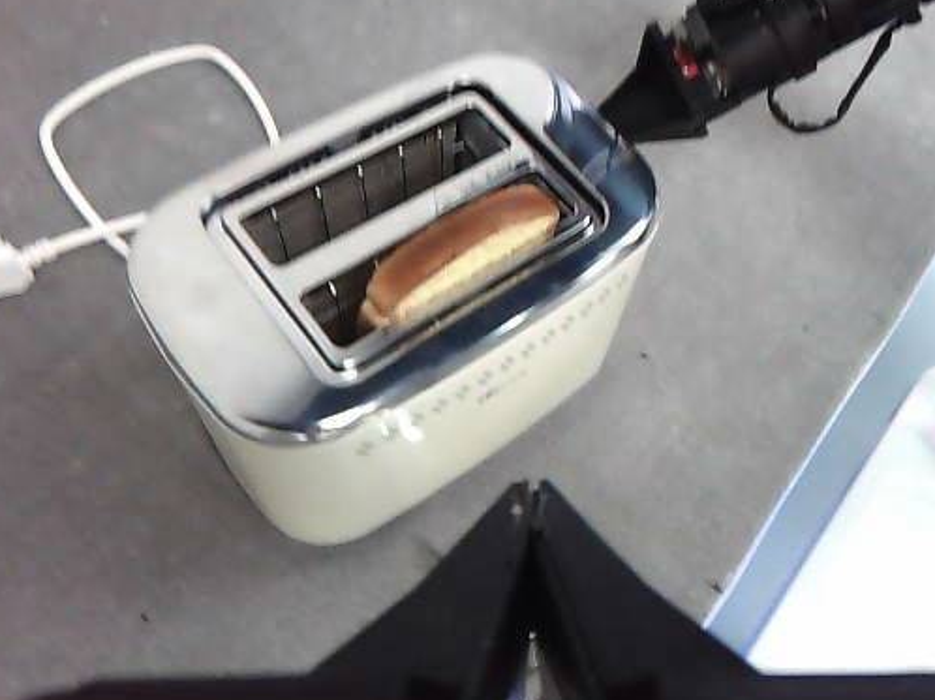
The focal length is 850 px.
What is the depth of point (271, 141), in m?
0.642
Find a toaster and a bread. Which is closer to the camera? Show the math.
Toaster: at (338, 425), depth: about 35.3 cm
Bread: at (505, 224), depth: about 40.4 cm
Comparison: 35.3 < 40.4
Answer: toaster
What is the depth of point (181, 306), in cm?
36.9
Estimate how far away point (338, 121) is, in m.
0.435
